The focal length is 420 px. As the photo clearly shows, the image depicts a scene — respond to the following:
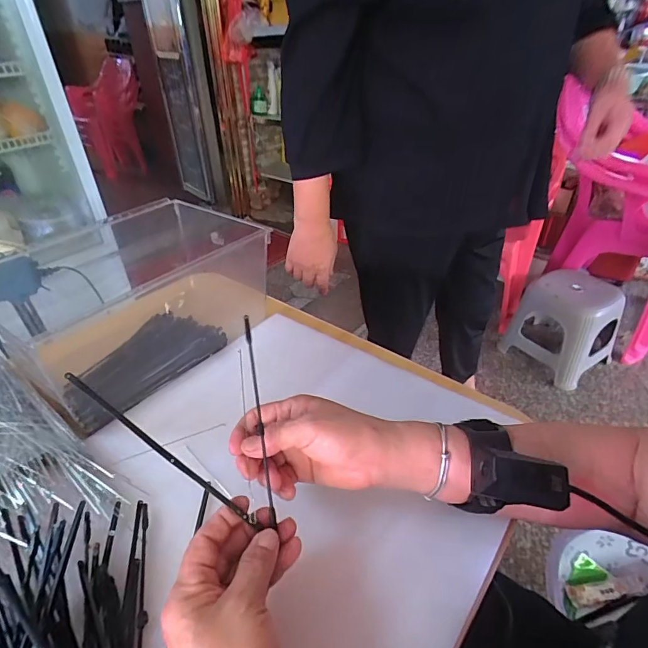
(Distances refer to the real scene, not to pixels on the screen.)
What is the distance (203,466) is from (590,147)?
748mm

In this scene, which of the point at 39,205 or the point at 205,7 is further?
the point at 205,7

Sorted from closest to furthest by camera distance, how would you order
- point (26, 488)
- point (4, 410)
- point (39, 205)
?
point (26, 488) < point (4, 410) < point (39, 205)

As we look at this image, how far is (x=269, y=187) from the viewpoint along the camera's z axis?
2767 millimetres

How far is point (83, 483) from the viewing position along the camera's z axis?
0.37 m

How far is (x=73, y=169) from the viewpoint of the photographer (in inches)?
58.64

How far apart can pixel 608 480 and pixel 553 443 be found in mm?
45

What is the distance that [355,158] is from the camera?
106.3 centimetres

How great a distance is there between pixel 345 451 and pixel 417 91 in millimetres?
662

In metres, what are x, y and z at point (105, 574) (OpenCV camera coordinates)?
(-0.162, 0.185, 0.313)

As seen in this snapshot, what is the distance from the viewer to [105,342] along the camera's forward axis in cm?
62.6

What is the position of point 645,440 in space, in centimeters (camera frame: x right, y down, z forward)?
(25.5, 9.3, 33.6)

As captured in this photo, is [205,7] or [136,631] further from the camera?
[205,7]

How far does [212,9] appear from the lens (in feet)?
7.50

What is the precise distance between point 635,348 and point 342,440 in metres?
1.71

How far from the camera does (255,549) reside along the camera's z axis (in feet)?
0.94

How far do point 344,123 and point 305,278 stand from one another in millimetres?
380

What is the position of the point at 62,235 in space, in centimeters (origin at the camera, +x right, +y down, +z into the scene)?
(-90.4, -30.5, 146.2)

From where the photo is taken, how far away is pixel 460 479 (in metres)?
0.33

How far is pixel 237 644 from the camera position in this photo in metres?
0.23

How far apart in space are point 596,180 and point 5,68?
6.414 feet

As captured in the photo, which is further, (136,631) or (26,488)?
(26,488)

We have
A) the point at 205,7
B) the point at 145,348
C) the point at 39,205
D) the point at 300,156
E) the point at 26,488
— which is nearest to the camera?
the point at 26,488
